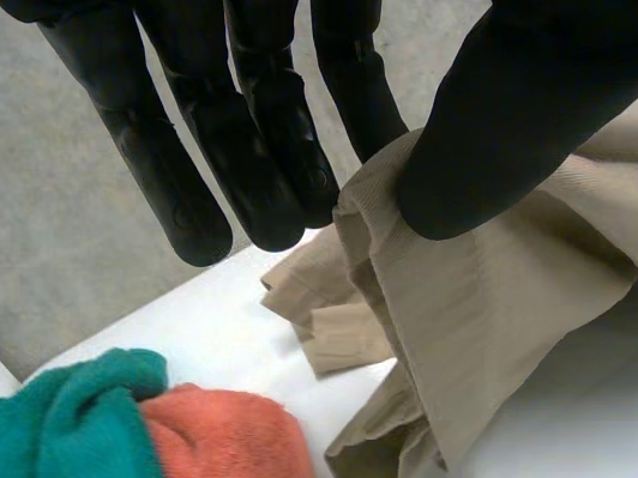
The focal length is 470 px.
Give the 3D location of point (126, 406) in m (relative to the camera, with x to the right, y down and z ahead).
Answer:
(-0.122, 0.106, 0.295)

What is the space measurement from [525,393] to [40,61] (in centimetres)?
64.8

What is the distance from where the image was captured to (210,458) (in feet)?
0.851

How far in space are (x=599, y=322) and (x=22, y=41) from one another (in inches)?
26.62

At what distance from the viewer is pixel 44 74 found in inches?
23.51

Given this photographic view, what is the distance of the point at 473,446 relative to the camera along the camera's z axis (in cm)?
23.0

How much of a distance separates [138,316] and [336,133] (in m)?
0.394

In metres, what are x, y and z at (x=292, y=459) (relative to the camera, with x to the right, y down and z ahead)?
(-0.015, 0.123, 0.258)

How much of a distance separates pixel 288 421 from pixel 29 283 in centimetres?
52.2

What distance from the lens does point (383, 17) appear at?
701 mm

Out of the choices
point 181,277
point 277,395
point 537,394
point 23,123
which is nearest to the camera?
point 537,394

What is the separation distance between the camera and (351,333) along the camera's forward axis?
0.332m

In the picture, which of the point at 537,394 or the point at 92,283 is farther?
the point at 92,283

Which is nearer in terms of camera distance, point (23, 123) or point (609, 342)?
point (609, 342)

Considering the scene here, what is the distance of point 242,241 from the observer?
0.715 metres

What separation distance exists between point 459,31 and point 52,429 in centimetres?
74.2

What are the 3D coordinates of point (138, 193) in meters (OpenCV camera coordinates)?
(-0.250, -0.063, 0.660)

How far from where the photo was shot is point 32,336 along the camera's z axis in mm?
663

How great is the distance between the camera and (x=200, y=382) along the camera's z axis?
0.408 meters

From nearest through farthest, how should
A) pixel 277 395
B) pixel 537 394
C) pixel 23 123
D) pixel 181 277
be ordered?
pixel 537 394 < pixel 277 395 < pixel 23 123 < pixel 181 277

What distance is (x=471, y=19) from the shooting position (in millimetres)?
741

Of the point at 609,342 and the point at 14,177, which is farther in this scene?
the point at 14,177

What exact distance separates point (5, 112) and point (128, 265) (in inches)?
9.62
